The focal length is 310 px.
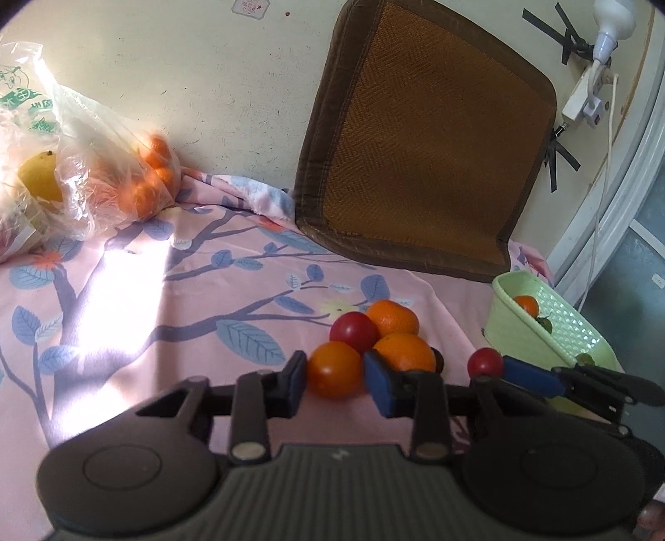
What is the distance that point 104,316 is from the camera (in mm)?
133

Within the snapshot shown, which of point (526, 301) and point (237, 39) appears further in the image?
point (526, 301)

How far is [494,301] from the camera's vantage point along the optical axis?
0.258m

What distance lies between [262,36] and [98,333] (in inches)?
11.50

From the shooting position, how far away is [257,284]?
0.216m

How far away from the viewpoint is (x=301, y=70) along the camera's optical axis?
0.261m

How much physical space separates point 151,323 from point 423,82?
352mm

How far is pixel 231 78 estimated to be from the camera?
24.5cm

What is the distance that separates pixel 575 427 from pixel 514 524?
0.037m

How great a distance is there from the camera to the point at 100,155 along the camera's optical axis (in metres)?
0.178

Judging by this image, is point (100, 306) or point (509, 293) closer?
point (100, 306)

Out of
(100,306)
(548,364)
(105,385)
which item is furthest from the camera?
(548,364)

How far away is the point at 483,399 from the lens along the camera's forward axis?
81mm

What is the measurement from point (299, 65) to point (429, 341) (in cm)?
29.1

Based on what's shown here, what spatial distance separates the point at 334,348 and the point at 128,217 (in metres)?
0.193

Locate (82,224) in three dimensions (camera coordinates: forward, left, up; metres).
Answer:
(0.150, 0.172, 0.041)

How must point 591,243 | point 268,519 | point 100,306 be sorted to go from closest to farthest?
point 268,519, point 100,306, point 591,243

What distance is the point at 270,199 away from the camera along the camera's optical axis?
0.308m

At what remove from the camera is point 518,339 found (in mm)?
241

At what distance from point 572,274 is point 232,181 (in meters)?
0.728

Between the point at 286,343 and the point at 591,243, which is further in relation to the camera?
the point at 591,243

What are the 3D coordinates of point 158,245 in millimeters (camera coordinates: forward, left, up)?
(199, 134, 30)

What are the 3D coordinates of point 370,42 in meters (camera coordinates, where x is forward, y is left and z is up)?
(0.246, -0.031, 0.251)
